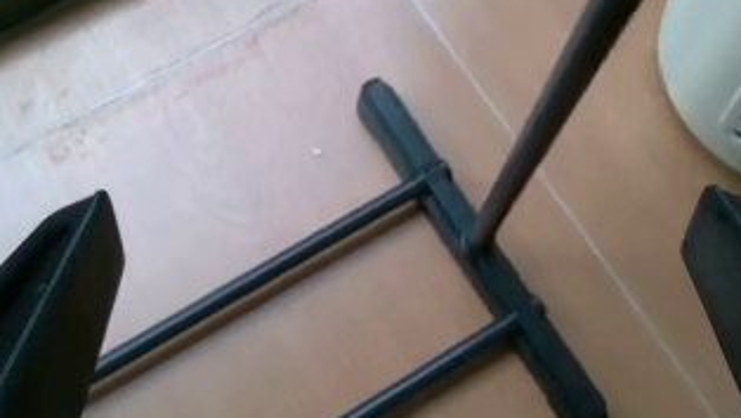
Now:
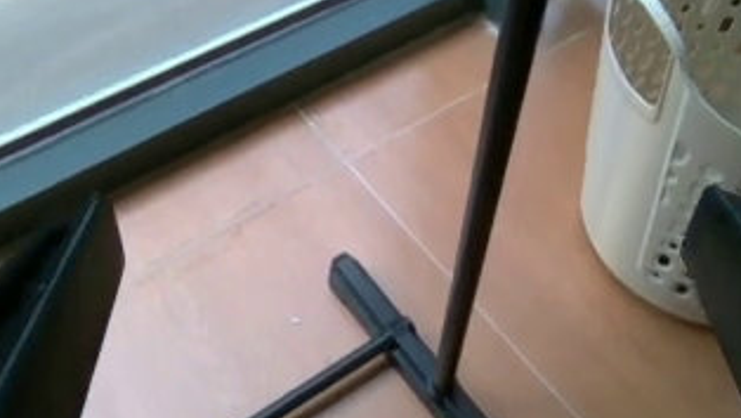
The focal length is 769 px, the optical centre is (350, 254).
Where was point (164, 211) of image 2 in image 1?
[169, 8]
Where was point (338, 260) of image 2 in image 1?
[369, 86]
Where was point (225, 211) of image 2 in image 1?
[241, 13]
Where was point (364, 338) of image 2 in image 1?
[394, 181]
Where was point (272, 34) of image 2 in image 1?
out of view
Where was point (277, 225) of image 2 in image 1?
[301, 35]
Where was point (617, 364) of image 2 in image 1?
[673, 228]
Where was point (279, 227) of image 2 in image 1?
[303, 38]
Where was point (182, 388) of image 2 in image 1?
[189, 222]
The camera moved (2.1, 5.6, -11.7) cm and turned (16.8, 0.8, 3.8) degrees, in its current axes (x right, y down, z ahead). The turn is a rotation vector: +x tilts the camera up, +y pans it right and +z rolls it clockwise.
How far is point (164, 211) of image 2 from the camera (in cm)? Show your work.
Same point in image 1: (169, 8)
Lens distortion: small
Corrected for the turn = (169, 8) rotated by (-16.8, -0.8, -3.8) degrees = (158, 253)
Disparity in y = 253 - 211 = 42 px
Pixels from centre = 253 - 254 = -1 px
Depth = (focal length * move down - pixels from centre * move ahead) / disparity = (769 * 5.6 - (-1) * (-11.7)) / 42 = (4306.4 - 11.7) / 42 = 4294.7 / 42 = 102.3 cm
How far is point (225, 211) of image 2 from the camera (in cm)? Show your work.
Same point in image 1: (241, 13)
Lens distortion: small
Corrected for the turn = (241, 13) rotated by (-16.8, -0.8, -3.8) degrees = (227, 253)
Disparity in y = 253 - 211 = 42 px
Pixels from centre = 253 - 254 = -1 px
Depth = (focal length * move down - pixels from centre * move ahead) / disparity = (769 * 5.6 - (-1) * (-11.7)) / 42 = (4306.4 - 11.7) / 42 = 4294.7 / 42 = 102.3 cm
